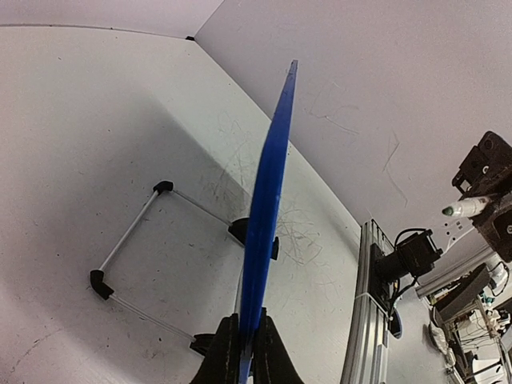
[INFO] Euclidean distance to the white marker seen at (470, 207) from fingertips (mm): 121
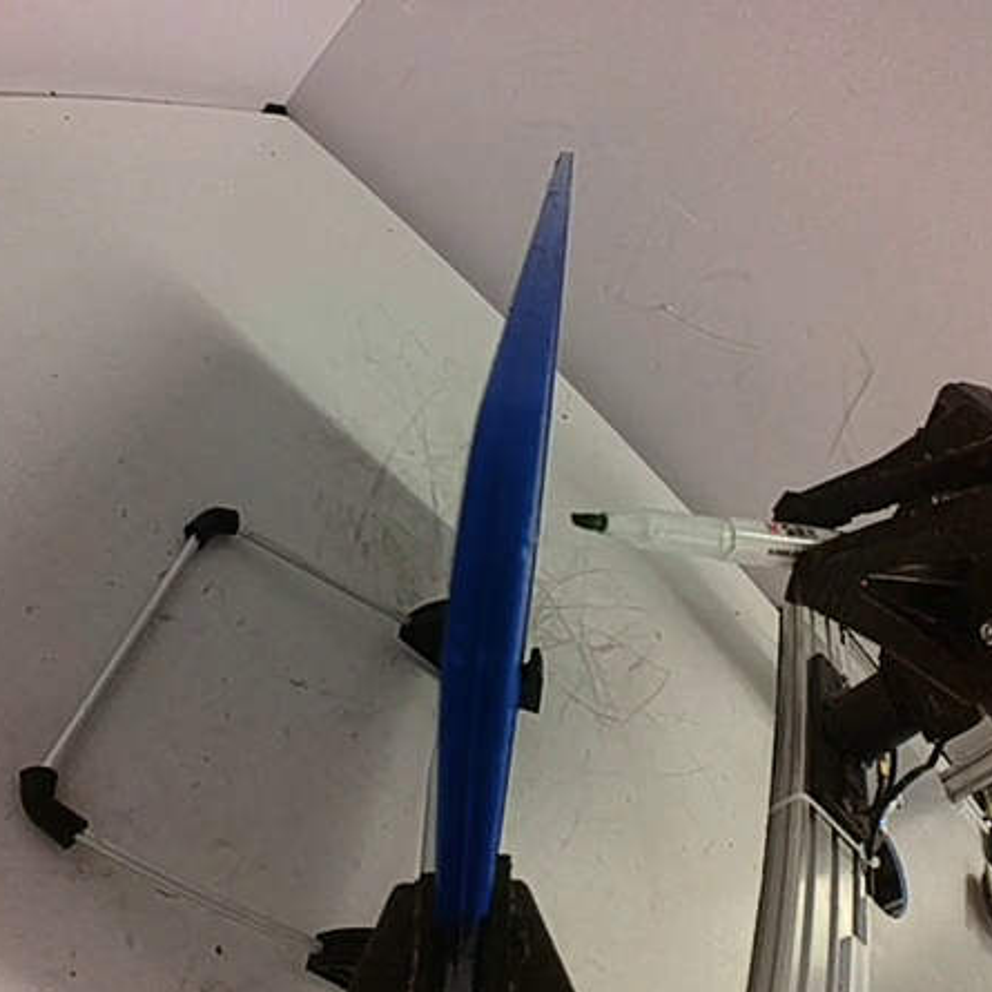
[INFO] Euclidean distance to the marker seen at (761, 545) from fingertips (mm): 103
